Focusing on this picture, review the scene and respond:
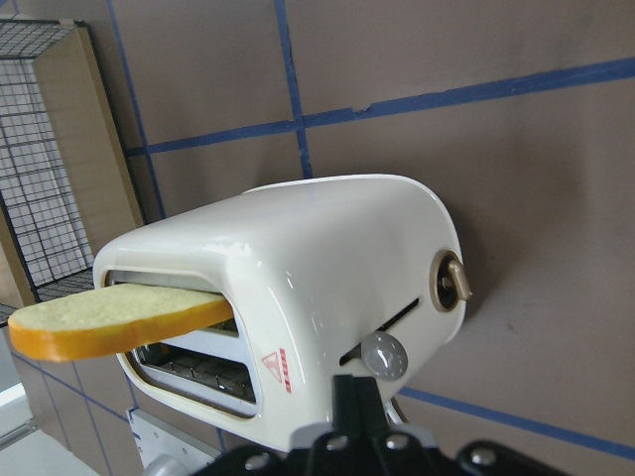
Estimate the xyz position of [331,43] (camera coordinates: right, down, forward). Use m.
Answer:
(0.006, -0.141, 0.337)

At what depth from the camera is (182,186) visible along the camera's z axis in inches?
20.23

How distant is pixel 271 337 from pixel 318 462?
0.117 meters

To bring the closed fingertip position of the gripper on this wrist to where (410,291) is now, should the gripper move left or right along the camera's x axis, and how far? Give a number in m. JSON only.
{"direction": "right", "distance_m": 0.038}

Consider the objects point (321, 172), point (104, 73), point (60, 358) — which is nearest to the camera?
point (60, 358)

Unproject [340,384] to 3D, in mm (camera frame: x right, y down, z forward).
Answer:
(6, 49, 149)

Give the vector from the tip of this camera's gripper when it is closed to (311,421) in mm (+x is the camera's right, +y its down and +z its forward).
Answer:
(-17, 30, 62)

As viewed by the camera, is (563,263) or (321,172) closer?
(563,263)

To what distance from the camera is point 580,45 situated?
242 millimetres

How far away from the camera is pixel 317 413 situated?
21.8 cm

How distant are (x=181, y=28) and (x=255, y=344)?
1.107 ft

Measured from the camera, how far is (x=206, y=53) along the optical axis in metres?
0.422

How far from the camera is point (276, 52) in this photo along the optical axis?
0.371 m

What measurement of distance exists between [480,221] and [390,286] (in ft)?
0.325

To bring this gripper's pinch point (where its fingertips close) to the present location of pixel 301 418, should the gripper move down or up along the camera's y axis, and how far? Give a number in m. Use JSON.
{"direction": "down", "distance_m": 0.030}

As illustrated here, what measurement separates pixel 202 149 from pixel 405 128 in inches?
9.21

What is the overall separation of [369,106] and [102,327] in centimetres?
22.8

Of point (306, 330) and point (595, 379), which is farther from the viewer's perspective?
point (595, 379)

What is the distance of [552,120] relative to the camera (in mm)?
262

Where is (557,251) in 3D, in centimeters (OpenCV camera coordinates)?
(14.5, 1.0, 28.4)

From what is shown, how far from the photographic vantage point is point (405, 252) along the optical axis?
0.866ft

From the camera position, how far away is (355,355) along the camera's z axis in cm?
22.2

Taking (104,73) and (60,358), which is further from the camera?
(104,73)

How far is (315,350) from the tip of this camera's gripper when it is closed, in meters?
0.054

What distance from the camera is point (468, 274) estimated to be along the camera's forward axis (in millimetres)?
325

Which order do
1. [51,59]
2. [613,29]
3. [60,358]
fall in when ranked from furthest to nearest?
1. [51,59]
2. [613,29]
3. [60,358]

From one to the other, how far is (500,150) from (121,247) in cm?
24.9
